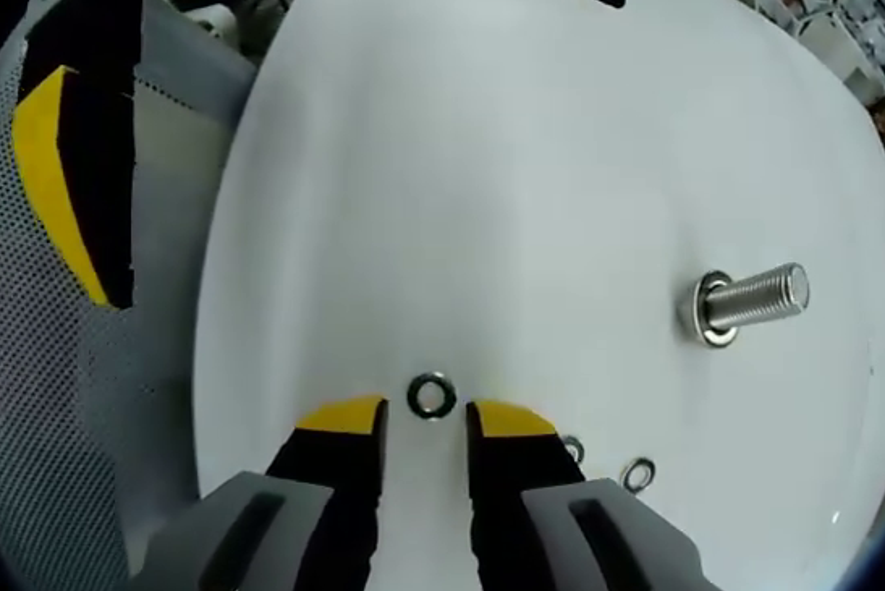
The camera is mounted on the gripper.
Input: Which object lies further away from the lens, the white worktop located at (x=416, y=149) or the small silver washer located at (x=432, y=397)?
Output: The white worktop
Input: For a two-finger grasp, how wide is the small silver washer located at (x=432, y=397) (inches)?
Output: About 0.7 inches
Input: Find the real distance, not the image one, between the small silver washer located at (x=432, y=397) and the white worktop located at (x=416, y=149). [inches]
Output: About 4.3 inches
